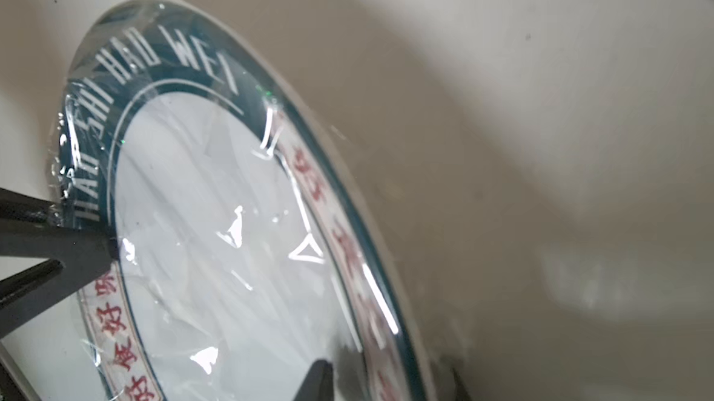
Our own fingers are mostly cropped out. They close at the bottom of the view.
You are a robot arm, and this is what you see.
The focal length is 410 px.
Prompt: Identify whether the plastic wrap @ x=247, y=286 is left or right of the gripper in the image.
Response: left

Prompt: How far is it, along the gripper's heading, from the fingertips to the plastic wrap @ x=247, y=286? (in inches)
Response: 0.9

